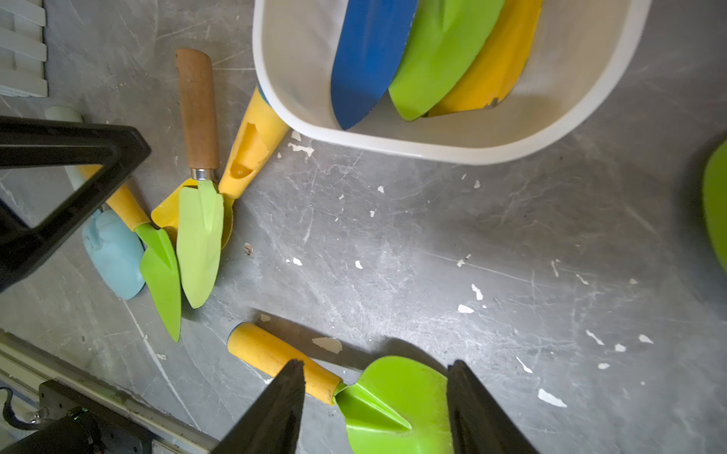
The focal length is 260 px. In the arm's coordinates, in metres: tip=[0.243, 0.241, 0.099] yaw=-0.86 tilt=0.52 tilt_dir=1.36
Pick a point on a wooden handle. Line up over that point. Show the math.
Wooden handle: pixel (198, 114)
Where the gripper would land: (410, 296)
Offset right in the picture ≈ -0.160 m
Offset up in the picture ≈ 0.124 m
Picture right, in the arm's axes = (cos(yaw), sin(yaw)) = (cos(-0.86), sin(-0.86)) = (0.652, -0.758)
Picture up, in the arm's axes = (-sin(yaw), cos(yaw)) = (0.758, 0.652)
Move = offset right × picture right + offset up × picture up = -0.160 × (0.652, -0.758) + 0.124 × (0.758, 0.652) = (-0.010, 0.202) m
Target = tip + move = (0.243, 0.241) + (-0.010, 0.202) = (0.233, 0.443) m
Distance to move = √((-0.010)² + 0.202²) = 0.202 m
Lined up to begin with (within 0.02 m)? 0.202 ≥ 0.02, so no
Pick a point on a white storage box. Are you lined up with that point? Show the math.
White storage box: pixel (433, 145)
Where the gripper would land: (410, 296)
Offset right in the picture ≈ 0.019 m
Offset up in the picture ≈ 0.082 m
Picture right, in the arm's axes = (cos(yaw), sin(yaw)) = (cos(-0.86), sin(-0.86)) = (0.652, -0.758)
Picture up, in the arm's axes = (-sin(yaw), cos(yaw)) = (0.758, 0.652)
Move = offset right × picture right + offset up × picture up = 0.019 × (0.652, -0.758) + 0.082 × (0.758, 0.652) = (0.075, 0.039) m
Target = tip + move = (0.243, 0.241) + (0.075, 0.039) = (0.318, 0.280) m
Distance to move = √(0.075² + 0.039²) = 0.085 m
Lined up (within 0.02 m)? 0.085 ≥ 0.02, so no
